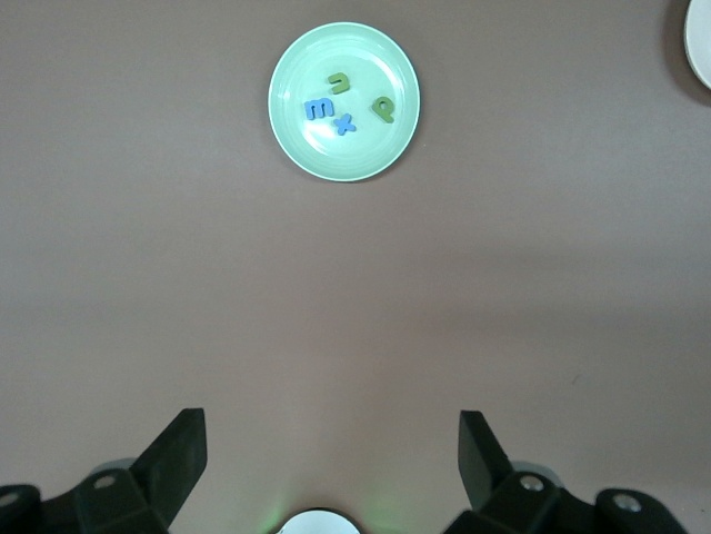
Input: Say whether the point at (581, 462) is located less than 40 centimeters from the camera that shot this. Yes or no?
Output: no
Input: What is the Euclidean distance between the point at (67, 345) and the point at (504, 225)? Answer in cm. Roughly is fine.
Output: 69 centimeters
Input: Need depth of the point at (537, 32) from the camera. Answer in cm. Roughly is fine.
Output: 56 centimeters
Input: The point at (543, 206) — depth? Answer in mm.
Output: 602 millimeters
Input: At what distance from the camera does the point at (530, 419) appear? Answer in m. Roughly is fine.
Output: 0.66 meters
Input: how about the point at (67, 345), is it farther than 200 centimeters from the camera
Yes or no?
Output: no
